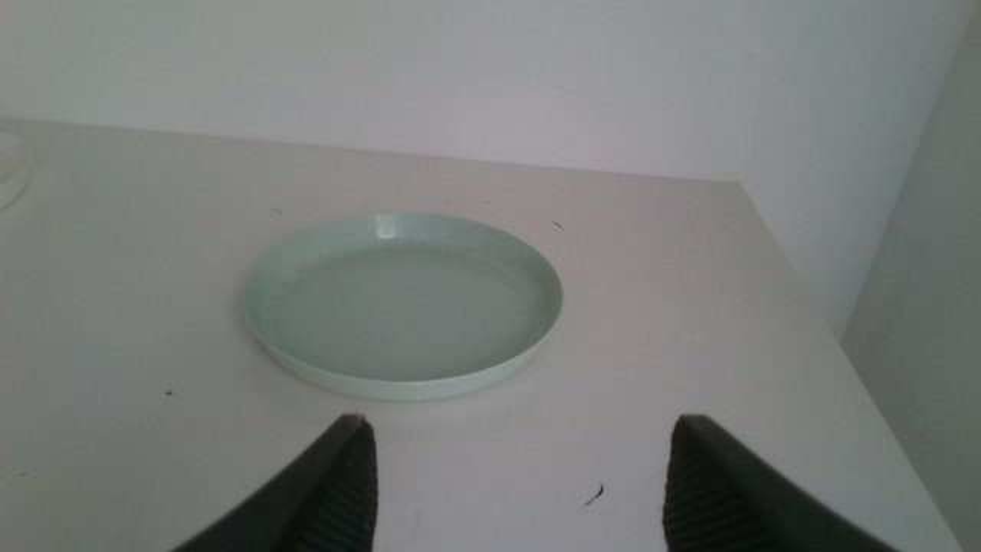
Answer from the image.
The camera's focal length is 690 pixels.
Check whether the mint green bowl @ (402, 304) sits less than 20cm away from the jaw tips. Answer yes or no. Answer: No
